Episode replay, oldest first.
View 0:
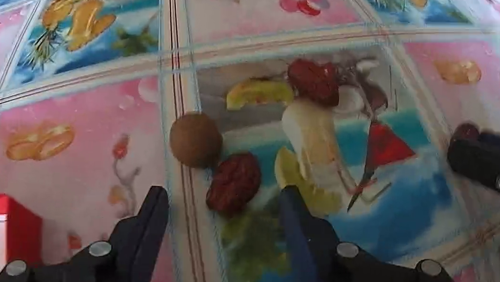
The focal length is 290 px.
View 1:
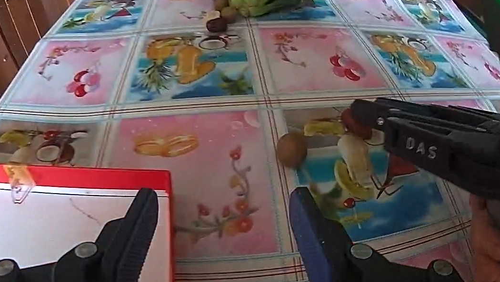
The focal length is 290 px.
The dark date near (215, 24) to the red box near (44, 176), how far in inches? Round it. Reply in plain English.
About 10 inches apart.
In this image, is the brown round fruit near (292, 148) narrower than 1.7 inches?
Yes
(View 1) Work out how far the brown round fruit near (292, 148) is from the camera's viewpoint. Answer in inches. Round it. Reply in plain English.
Somewhere near 8 inches.
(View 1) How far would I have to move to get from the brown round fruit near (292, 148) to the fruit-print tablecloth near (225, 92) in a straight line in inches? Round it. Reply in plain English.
Best guess: 4 inches.
